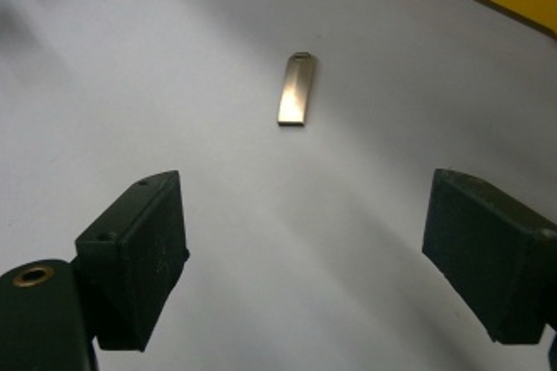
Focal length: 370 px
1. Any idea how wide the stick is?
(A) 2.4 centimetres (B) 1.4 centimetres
B
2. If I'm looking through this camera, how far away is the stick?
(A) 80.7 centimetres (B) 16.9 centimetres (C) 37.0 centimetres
B
